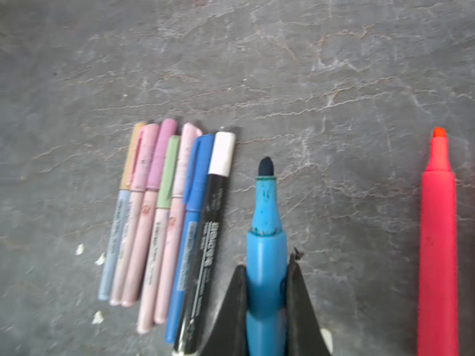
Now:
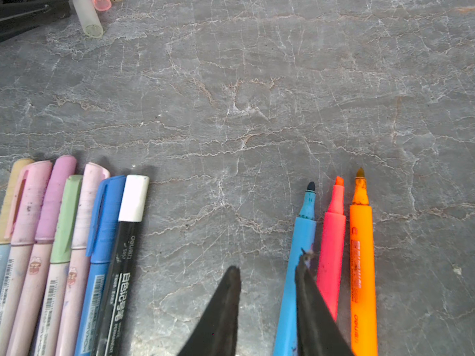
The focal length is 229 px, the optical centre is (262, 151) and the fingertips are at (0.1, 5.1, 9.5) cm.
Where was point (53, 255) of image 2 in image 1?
[158, 201]
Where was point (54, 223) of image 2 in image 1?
[159, 174]
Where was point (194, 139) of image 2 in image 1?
[277, 99]
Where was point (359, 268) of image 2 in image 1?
out of view
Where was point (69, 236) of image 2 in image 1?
[170, 186]
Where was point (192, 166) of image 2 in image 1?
[276, 125]
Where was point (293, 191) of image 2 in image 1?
[395, 150]
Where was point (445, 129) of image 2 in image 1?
out of view
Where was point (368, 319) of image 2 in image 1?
out of view
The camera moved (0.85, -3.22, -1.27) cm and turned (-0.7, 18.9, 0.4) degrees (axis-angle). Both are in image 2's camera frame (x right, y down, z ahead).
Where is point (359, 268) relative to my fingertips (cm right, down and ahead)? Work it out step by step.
Match in image 1: out of view, so can't triangulate
Depth ≈ 15.1 cm
Right of the camera ≈ 6.4 cm
Down from the camera ≈ 7.2 cm
From the fingertips = (right, down, depth) - fingertips = (6.4, 7.2, 15.1) - (0.1, 5.1, 9.5) = (6.3, 2.1, 5.6) cm
Would closing now pinch that exact spot? no
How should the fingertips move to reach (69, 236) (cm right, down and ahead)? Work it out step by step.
Match in image 1: (170, 186)
Lens distortion: small
Corrected for the turn = (170, 186) rotated by (0.7, -18.9, -0.4) degrees = (65, 192)
Shift in y = 192 - 236 = -44 px
Pixels from centre = 192 - 151 = 41 px
Depth = (focal length * move down - pixels from centre * move ahead) / shift = (229 * (-3.22) - 41 * (-1.27)) / (-44) = (-737.38 - (-52.07)) / (-44) = -685.31 / (-44) = 15.6 cm
Right of the camera ≈ -13.3 cm
Down from the camera ≈ 5.4 cm
From the fingertips = (right, down, depth) - fingertips = (-13.3, 5.4, 15.6) - (0.1, 5.1, 9.5) = (-13.4, 0.3, 6.1) cm
Would closing now pinch that exact spot? no
